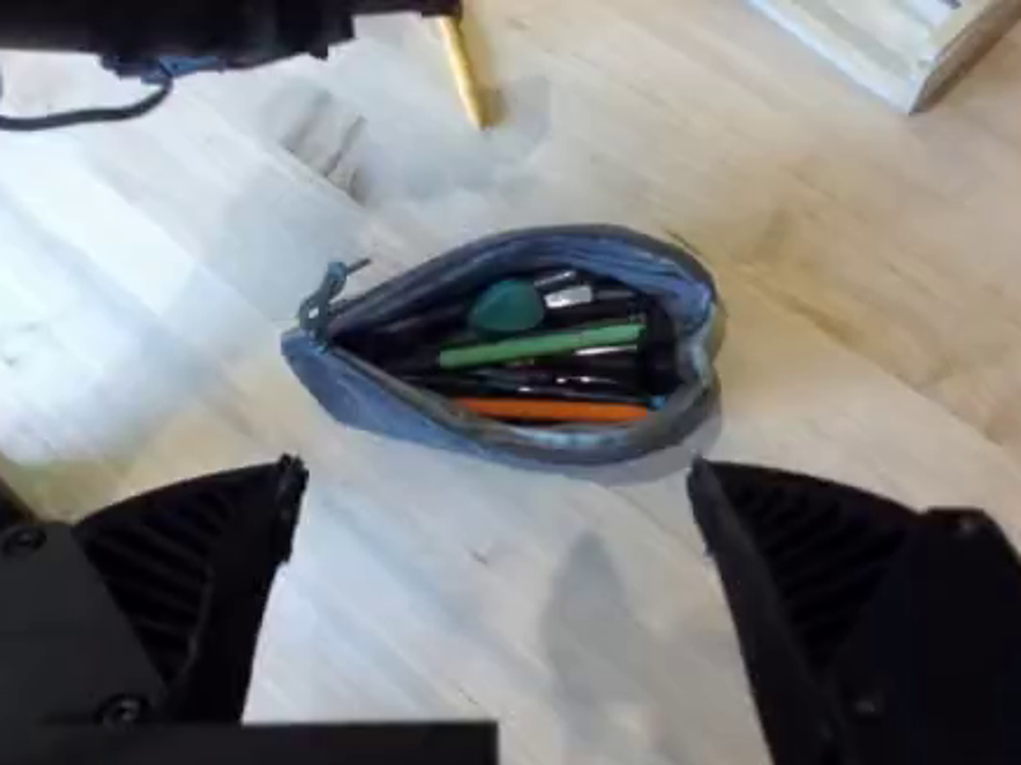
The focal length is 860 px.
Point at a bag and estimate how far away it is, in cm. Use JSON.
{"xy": [366, 396], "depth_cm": 45.5}
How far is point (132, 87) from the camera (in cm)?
59.7
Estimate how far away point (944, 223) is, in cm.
45.4
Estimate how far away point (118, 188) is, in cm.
58.8
